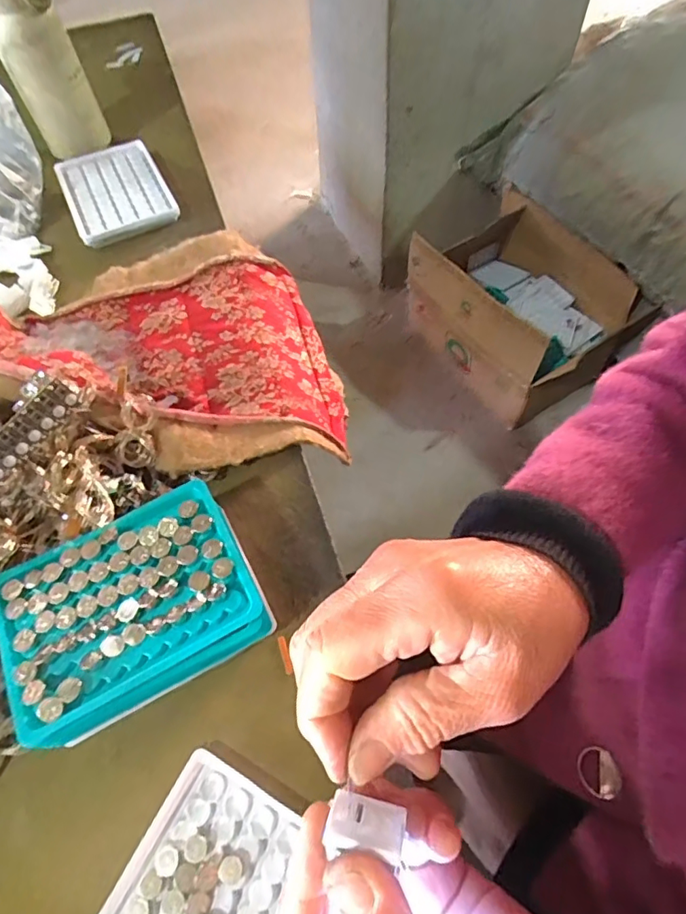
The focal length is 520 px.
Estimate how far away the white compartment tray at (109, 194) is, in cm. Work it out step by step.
Opposite edges: (69, 211), (164, 179)
Real size ≈ 10.2 cm
Size in the image = √((164 - 69)² + (211 - 179)²) = 100 px
Depth = focal length × real size / size in the image = 520 × 10.2 / 100 = 53.0 cm
